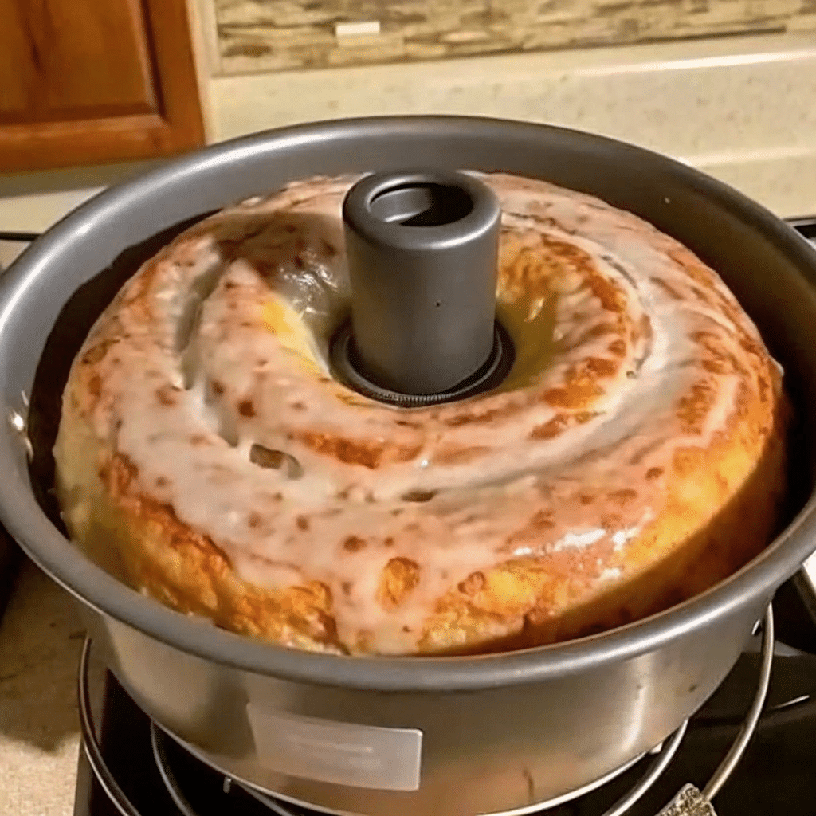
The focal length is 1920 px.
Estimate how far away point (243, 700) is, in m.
0.549
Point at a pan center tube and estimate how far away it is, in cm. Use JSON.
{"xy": [421, 289], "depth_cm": 58.9}
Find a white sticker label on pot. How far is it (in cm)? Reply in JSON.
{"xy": [338, 750], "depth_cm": 55.5}
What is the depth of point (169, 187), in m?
0.696
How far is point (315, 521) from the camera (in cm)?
56.6
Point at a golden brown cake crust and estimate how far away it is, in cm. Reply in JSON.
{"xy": [437, 483], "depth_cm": 57.7}
